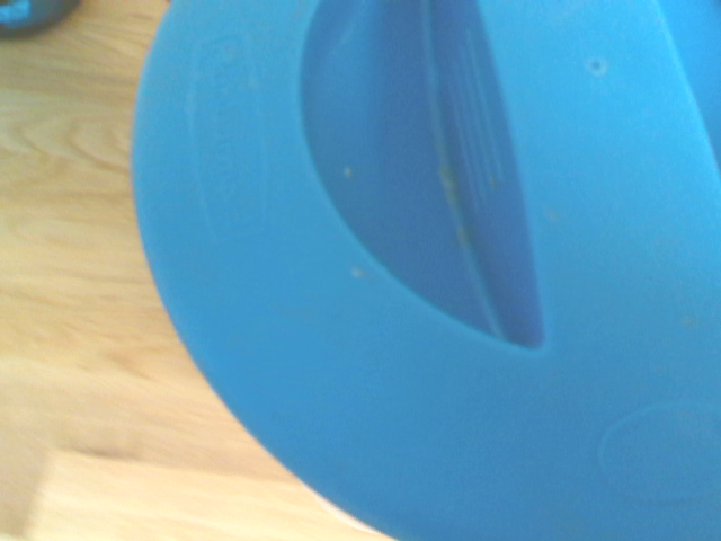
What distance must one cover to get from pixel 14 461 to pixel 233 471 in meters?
0.132

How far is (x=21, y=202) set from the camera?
1.604 feet

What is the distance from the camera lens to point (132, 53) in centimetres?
54.6

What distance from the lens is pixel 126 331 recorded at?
1.477 feet

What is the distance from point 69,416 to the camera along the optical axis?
0.429 m

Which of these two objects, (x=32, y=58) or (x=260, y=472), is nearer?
(x=260, y=472)

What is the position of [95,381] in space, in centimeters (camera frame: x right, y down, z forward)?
(-16.9, 7.4, 43.7)

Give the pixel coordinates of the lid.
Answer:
(452,283)

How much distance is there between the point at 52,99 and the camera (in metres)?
0.526

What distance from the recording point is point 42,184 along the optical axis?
1.624ft

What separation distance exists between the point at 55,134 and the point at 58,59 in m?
0.072

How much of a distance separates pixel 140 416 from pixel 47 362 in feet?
0.236

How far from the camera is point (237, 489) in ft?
1.347

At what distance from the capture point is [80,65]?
21.24 inches

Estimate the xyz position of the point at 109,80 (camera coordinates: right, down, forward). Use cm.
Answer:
(-19.5, -14.3, 53.4)

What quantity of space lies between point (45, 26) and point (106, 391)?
311 mm
